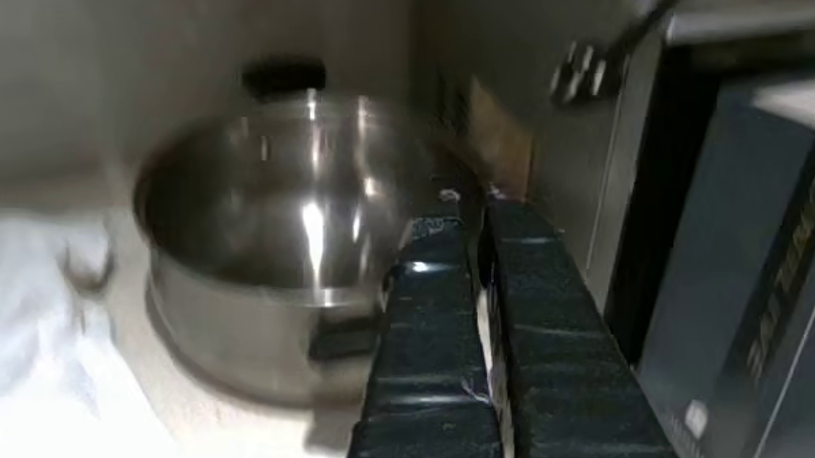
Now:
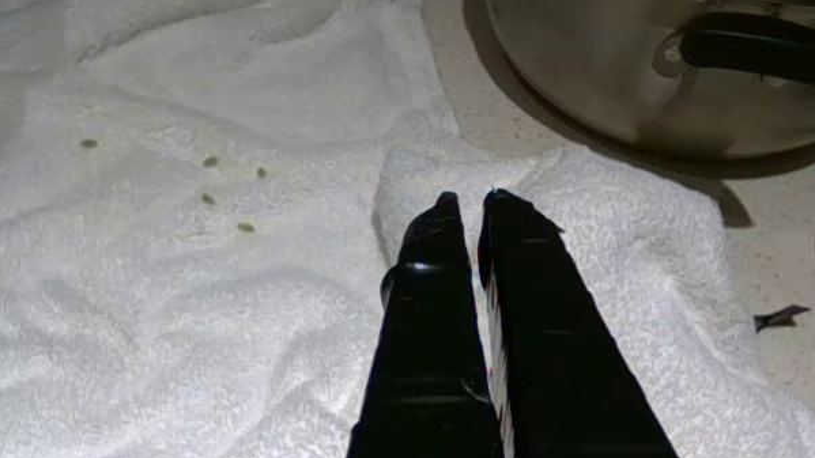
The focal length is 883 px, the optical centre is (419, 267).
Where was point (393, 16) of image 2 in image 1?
[88, 348]
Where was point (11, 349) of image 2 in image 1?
out of view
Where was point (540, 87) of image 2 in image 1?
[225, 378]
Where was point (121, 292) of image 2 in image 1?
out of view
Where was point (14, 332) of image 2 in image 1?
out of view
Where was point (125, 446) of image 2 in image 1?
out of view
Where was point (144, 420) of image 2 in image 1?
out of view
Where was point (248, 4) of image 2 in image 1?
out of view
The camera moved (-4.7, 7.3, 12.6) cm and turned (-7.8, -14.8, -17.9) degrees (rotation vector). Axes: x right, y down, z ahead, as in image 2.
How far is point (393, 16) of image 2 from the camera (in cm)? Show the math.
Match in image 1: (88, 348)
Lens distortion: small
Corrected for the turn = (88, 348) rotated by (7.8, 14.8, 17.9) degrees = (336, 162)
Parallax in y = 162 - 16 = 146 px
Pixels from centre = 162 - 267 = -105 px
Depth = (focal length · move down - pixels from centre · move ahead) / parallax = (883 · 7.3 - (-105) · 12.6) / 146 = (6445.9 - (-1323)) / 146 = 7768.9 / 146 = 53.2 cm
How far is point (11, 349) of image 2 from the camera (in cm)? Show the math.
Match in image 1: out of view, so can't triangulate
Estimated depth ≈ 34.8 cm
